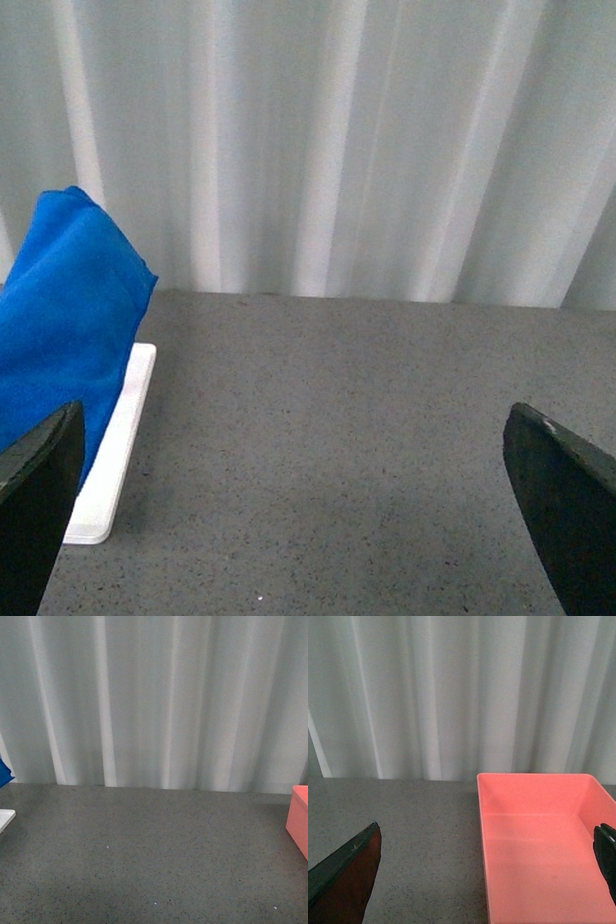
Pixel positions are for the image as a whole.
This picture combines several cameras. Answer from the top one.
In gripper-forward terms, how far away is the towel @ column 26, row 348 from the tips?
0.185 m.
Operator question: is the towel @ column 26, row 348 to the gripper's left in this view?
Yes.
